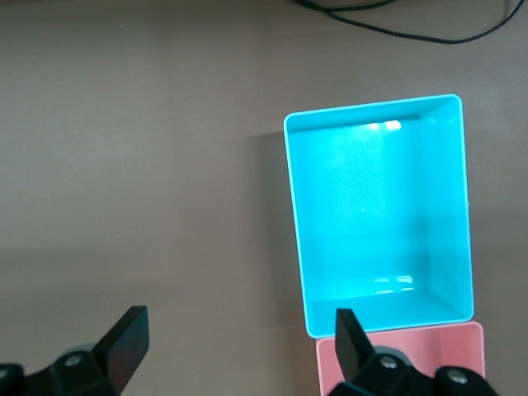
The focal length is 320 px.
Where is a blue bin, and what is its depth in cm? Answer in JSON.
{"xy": [378, 168], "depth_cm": 52.6}
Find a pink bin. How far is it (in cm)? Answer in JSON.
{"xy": [431, 346], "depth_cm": 55.2}
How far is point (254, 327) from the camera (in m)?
0.561
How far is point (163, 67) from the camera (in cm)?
52.2
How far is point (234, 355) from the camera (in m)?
0.567
